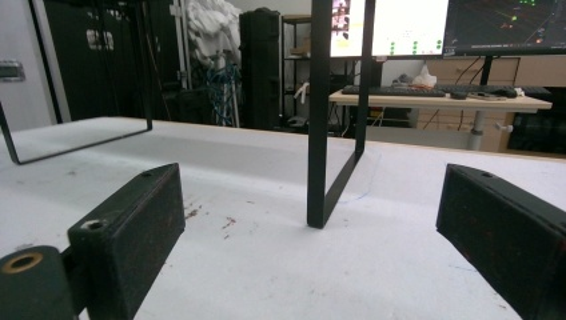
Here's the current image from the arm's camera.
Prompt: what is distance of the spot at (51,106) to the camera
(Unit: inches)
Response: Approximately 65.0 inches.

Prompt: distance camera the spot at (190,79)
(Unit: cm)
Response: Approximately 249.4 centimeters.

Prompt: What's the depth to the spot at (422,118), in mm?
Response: Approximately 2123 millimeters.

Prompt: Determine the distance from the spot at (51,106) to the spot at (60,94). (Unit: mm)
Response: Approximately 85 millimeters.

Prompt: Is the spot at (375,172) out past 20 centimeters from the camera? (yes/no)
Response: Yes.

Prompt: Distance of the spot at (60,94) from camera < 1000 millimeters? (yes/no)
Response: No.

